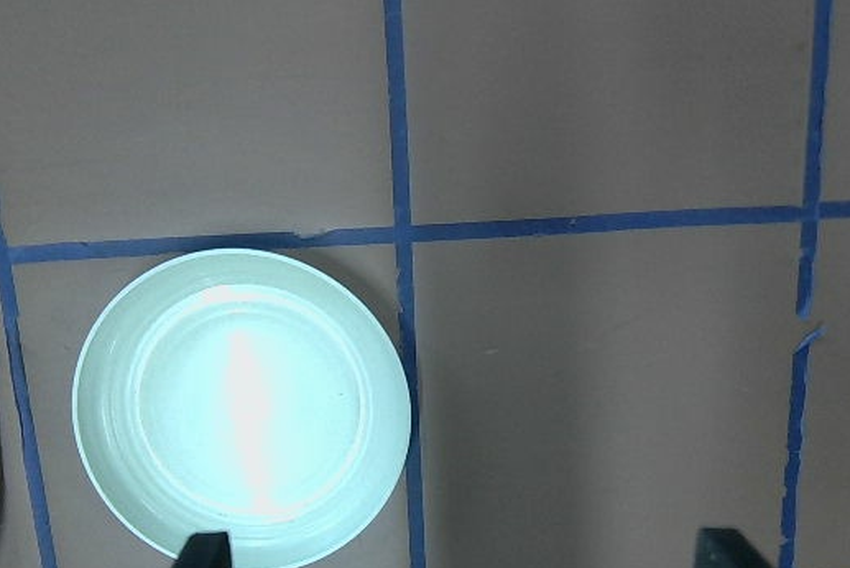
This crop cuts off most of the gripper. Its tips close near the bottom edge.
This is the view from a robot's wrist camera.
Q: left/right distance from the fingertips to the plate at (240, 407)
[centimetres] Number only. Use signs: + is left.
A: 11.9
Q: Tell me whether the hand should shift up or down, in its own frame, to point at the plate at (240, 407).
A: down
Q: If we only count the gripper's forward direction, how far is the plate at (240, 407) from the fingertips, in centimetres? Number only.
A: 30.3
